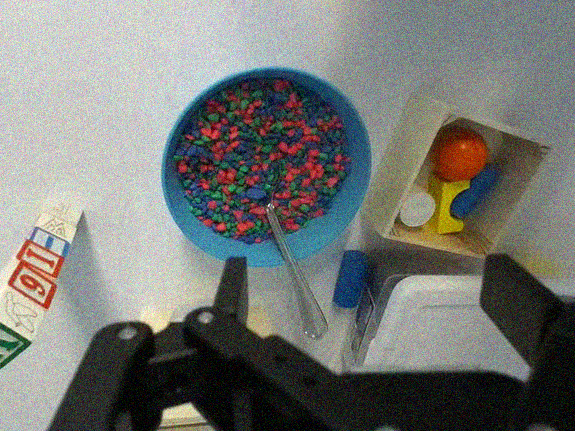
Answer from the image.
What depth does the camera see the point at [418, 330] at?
Approximately 40.1 cm.

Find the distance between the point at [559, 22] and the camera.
Approximately 42.8 cm.

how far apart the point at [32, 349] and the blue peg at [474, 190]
Approximately 50.2 cm.

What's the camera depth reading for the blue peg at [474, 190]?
Approximately 45.3 cm.

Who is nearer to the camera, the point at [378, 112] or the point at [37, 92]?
The point at [37, 92].

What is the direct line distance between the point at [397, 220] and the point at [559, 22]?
Approximately 24.4 cm.

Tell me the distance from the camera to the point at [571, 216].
Approximately 54.7 cm.

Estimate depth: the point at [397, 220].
Approximately 45.2 cm.

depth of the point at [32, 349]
Approximately 47.6 cm.

